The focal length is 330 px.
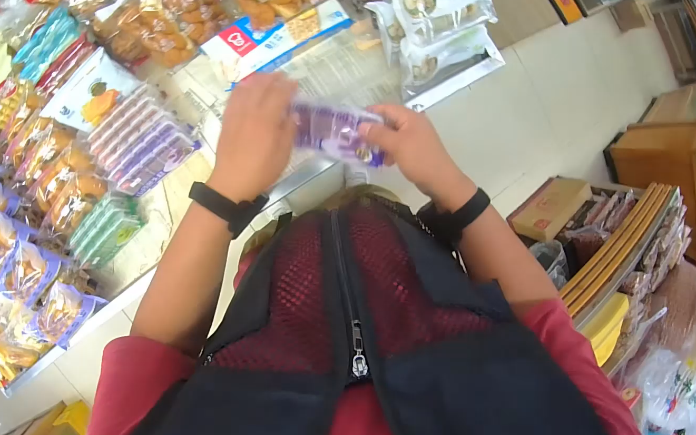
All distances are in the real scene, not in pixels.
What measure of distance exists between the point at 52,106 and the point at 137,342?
1.378 ft

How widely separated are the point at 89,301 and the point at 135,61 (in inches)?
18.41

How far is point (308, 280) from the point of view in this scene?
26.5 centimetres

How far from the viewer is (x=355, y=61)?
1.755 feet

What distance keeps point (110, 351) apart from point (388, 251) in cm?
29.3

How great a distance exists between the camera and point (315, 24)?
1.532ft

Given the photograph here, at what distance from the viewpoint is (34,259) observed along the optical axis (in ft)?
1.20

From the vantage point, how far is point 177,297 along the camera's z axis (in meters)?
0.29

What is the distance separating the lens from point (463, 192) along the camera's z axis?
34.8 centimetres

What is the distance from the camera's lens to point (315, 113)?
39.3cm

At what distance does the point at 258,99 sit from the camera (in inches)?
12.41

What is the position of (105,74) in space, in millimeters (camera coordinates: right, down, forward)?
(-362, -242, 367)

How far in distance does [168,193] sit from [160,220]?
54 millimetres

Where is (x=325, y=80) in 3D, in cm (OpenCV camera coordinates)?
(-3.1, -24.1, 53.5)

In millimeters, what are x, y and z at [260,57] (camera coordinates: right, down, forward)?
(-127, -260, 462)

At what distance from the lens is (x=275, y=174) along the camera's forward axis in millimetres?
340

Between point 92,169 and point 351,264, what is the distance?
478 mm

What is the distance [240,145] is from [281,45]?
256mm
